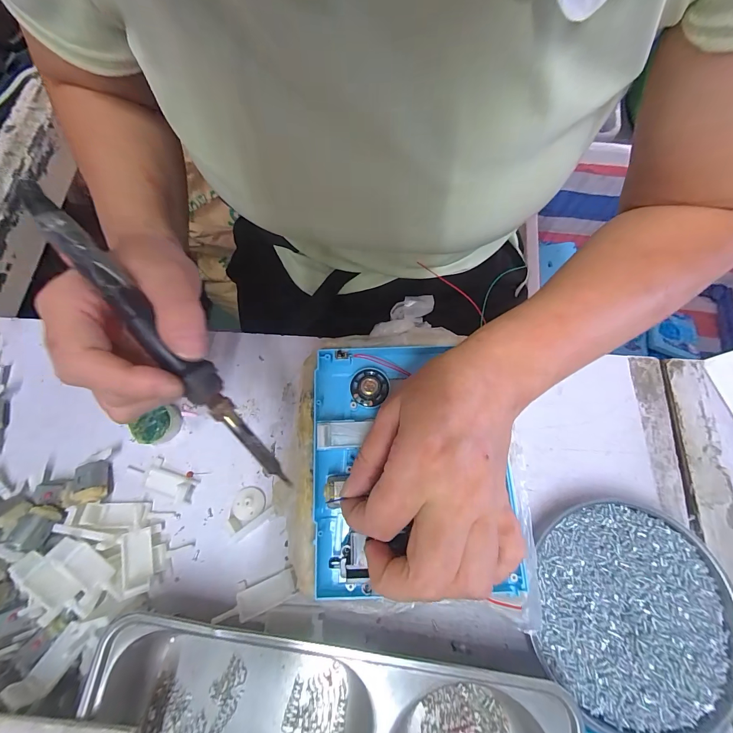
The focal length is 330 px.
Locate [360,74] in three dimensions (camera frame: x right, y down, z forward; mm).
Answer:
(-3, -142, 160)

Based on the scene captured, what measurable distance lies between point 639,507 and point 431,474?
0.196 metres

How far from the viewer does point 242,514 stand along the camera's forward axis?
0.248 metres

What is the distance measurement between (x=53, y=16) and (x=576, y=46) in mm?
293

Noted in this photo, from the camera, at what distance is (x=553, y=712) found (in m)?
0.188

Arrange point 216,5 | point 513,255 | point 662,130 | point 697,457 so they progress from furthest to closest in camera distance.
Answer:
point 513,255 → point 697,457 → point 662,130 → point 216,5

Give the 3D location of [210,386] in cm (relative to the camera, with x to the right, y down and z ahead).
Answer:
(-8.3, 1.1, 17.6)

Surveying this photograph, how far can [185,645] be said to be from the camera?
226 mm

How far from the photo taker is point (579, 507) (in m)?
0.243

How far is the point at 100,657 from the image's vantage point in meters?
0.194

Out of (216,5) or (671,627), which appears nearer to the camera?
(216,5)

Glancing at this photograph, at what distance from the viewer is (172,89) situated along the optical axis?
0.639 ft

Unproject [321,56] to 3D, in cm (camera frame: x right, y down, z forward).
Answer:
(-2.1, -14.5, 15.5)

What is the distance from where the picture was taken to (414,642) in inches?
9.02

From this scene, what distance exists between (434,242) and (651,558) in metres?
0.266

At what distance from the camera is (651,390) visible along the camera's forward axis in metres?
0.283

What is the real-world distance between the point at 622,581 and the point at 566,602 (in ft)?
0.140

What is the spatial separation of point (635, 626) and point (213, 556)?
0.298m

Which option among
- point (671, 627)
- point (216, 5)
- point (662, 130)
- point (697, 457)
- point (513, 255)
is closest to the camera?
point (216, 5)

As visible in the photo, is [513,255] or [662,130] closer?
[662,130]

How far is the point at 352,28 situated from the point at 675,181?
0.209 metres

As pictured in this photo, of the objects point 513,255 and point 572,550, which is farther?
point 513,255

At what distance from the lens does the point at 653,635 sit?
8.57 inches
